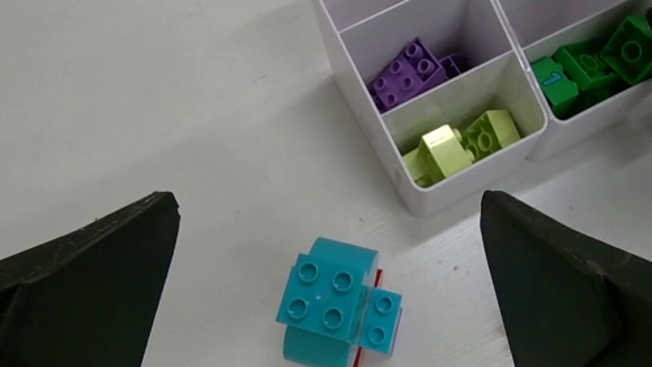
Question: Which direction should the gripper move sideways to line up with the green brick at column 630, row 54?
Answer: Right

Question: After a forward step of 7 centimeters, would the gripper's fingertips sit short of the green brick at column 630, row 54?
Answer: Yes

Question: Please indicate whether the purple brick at column 414, row 71 is to the right or left of the gripper jaws in the image.
Answer: Right

